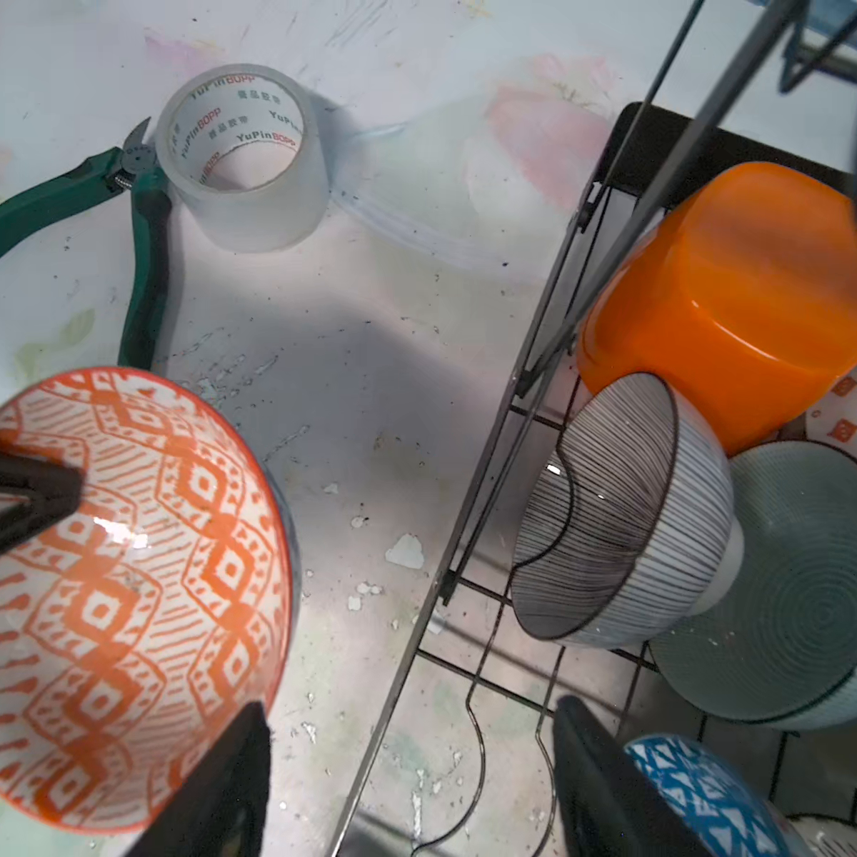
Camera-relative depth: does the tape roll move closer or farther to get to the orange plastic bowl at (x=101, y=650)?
closer
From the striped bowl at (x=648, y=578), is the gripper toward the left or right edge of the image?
left
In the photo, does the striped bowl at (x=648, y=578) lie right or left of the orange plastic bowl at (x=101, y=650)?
right
